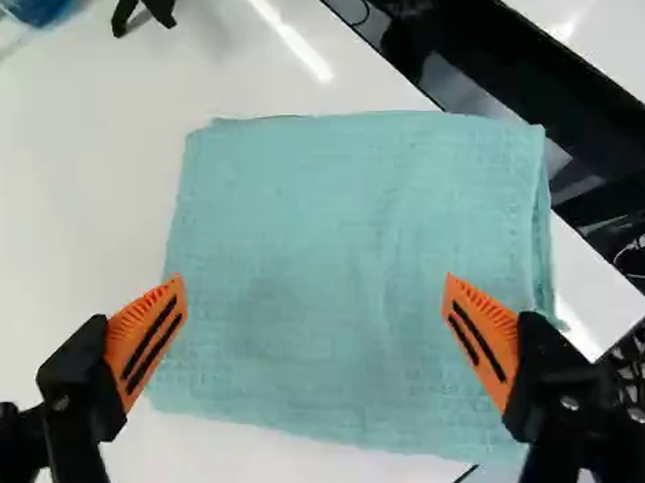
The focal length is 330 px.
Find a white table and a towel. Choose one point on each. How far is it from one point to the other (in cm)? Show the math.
White table: pixel (49, 200), depth ≈ 27.3 cm
Towel: pixel (338, 267), depth ≈ 21.0 cm
Gap in the image plane ≈ 24.2 cm
Depth gap = 27.3 - 21.0 = 6.3 cm
Total distance = √(gap in the image plane² + depth gap²) = √(24.2² + 6.3²) = 25.0 cm
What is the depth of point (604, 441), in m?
0.096
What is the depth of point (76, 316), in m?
0.246
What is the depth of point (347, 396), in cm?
19.7
